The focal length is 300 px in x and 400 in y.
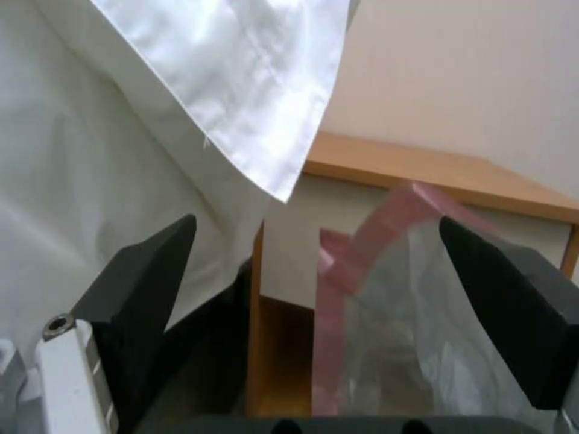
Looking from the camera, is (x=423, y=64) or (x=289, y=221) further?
(x=423, y=64)

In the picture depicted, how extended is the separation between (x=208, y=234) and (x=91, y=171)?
110 mm

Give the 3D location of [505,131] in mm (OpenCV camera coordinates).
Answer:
(433, -130, 590)

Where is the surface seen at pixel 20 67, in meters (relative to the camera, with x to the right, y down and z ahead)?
(-0.126, -0.053, 0.138)

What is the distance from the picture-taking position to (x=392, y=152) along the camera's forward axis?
1.739 feet

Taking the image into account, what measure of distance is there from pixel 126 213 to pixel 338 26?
6.10 inches

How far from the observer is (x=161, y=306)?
95 mm

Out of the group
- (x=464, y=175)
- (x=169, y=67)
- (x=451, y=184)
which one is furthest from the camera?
(x=464, y=175)

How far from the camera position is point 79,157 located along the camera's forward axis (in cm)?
16.3

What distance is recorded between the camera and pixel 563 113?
1.836ft

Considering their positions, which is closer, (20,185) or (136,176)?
(20,185)

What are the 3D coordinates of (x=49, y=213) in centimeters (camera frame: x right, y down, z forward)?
(-12.2, -0.2, 14.9)

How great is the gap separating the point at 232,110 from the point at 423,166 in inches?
14.75

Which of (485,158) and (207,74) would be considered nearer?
(207,74)

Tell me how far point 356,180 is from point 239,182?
16.0 cm

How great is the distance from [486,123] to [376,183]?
0.401m

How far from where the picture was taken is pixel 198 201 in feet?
0.803

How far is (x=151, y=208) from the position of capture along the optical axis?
0.681 feet

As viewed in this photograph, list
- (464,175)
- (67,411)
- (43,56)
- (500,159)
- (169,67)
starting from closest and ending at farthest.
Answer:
(67,411)
(169,67)
(43,56)
(464,175)
(500,159)

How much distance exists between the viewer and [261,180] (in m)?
0.137

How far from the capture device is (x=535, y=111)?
1.873 ft

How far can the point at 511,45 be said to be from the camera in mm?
562

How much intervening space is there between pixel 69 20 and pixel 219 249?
0.603 ft
